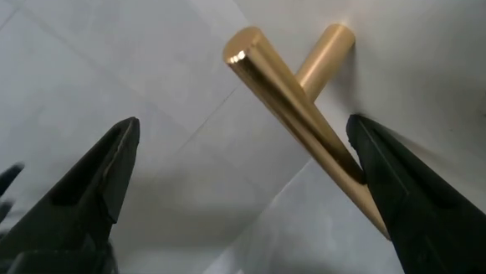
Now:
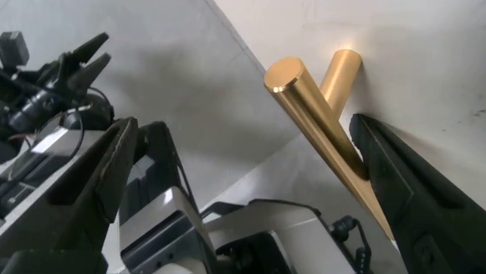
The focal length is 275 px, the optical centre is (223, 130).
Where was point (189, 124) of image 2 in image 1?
[147, 218]
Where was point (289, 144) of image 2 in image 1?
[260, 218]
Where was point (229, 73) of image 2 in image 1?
[181, 162]
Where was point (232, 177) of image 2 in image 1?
[205, 262]
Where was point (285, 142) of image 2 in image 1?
[255, 216]
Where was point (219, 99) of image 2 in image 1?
[176, 188]
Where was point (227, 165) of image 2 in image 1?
[198, 251]
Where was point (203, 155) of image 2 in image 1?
[169, 246]
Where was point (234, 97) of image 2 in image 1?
[192, 183]
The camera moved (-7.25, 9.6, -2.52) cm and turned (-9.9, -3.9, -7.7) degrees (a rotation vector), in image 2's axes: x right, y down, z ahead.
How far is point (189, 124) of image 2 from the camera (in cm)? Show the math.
Match in image 1: (147, 218)
Lens distortion: small
Corrected for the turn = (147, 218) rotated by (9.9, 3.9, 7.7) degrees = (162, 158)
Shift in y = 158 − 124 = 34 px
Pixels from centre = 158 − 130 = 28 px
Depth = (focal length × move down − pixels from centre × move ahead) / shift = (275 × 9.6 − 28 × (-2.52)) / 34 = (2640 − (-70.56)) / 34 = 2710.56 / 34 = 79.7 cm
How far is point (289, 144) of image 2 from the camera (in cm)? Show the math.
Match in image 1: (260, 218)
Lens distortion: small
Corrected for the turn = (260, 218) rotated by (9.9, 3.9, 7.7) degrees = (269, 174)
Shift in y = 174 − 144 = 30 px
Pixels from centre = 174 − 130 = 44 px
Depth = (focal length × move down − pixels from centre × move ahead) / shift = (275 × 9.6 − 44 × (-2.52)) / 30 = (2640 − (-110.88)) / 30 = 2750.88 / 30 = 91.7 cm
